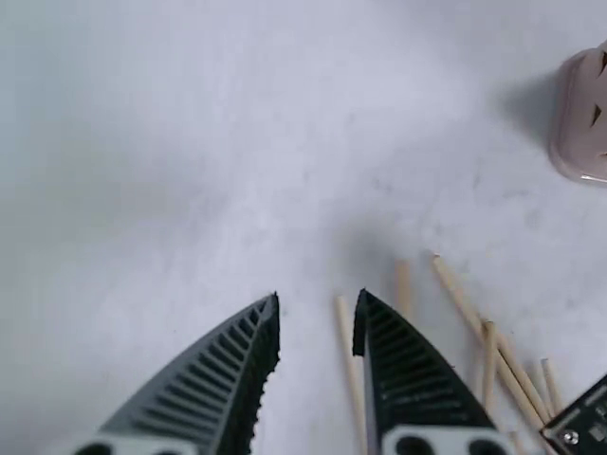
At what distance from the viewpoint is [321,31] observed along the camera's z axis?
0.777 ft

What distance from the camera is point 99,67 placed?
23.7cm

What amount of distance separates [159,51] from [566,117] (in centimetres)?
21.9

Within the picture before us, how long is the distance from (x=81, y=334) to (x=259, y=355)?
0.524 feet

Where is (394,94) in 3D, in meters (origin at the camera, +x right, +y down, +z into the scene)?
(0.049, -0.073, 0.234)

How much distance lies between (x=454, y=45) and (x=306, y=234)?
13.2cm

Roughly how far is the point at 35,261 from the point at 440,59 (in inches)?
9.59

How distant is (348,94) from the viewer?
0.234 meters

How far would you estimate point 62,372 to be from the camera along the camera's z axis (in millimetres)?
224

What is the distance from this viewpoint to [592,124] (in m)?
0.201

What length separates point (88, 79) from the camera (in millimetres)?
236

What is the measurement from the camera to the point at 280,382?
222mm

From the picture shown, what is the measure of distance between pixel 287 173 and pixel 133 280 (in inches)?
3.92

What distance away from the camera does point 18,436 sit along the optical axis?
8.72 inches

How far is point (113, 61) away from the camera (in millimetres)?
237

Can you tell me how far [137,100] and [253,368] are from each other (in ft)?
0.613

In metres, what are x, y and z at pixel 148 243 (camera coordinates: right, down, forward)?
(-0.083, 0.008, 0.229)

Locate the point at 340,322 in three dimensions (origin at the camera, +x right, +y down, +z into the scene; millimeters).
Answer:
(19, 50, 225)
